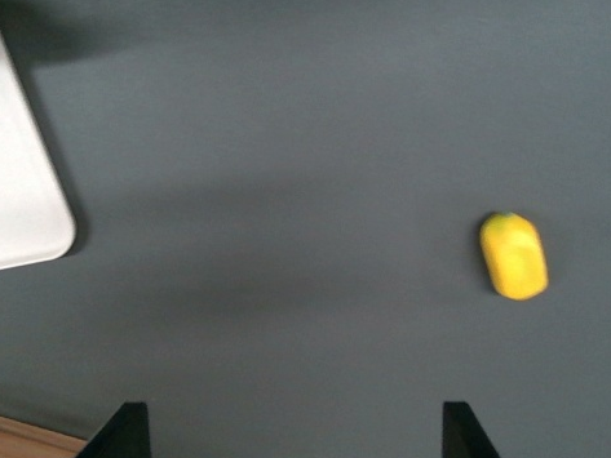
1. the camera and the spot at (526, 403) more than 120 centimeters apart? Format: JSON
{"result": false}
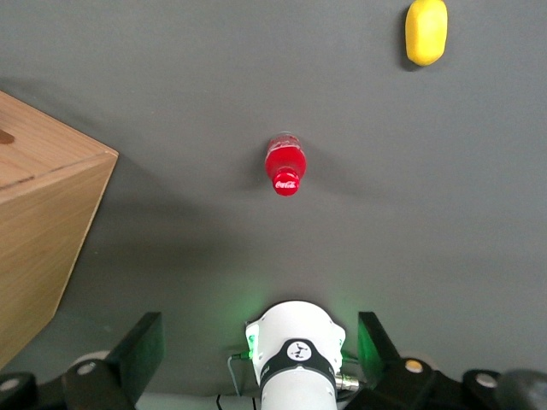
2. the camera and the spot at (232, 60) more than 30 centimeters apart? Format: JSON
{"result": true}
